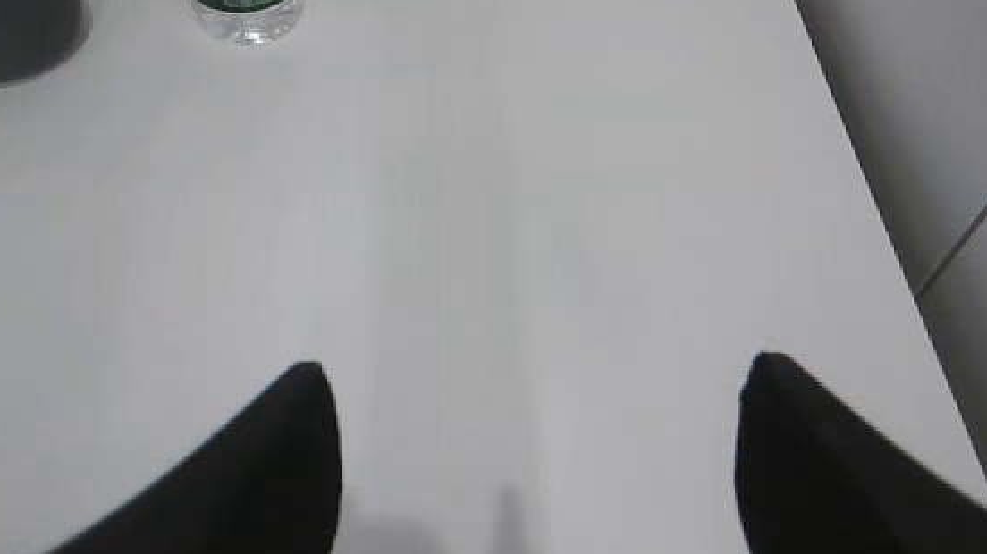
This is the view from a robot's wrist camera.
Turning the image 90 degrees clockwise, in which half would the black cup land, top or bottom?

Top

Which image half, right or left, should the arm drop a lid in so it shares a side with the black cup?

Left

